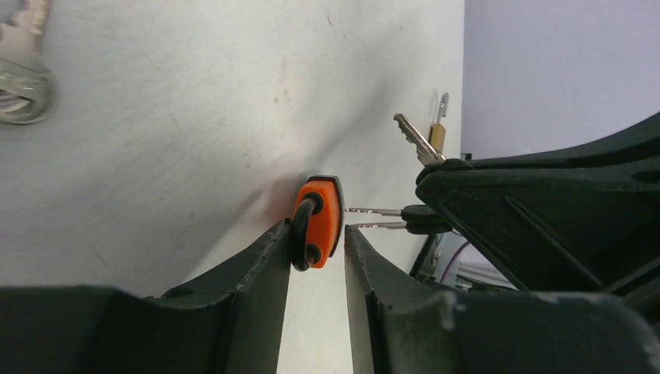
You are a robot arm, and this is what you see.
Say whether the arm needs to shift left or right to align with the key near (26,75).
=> left
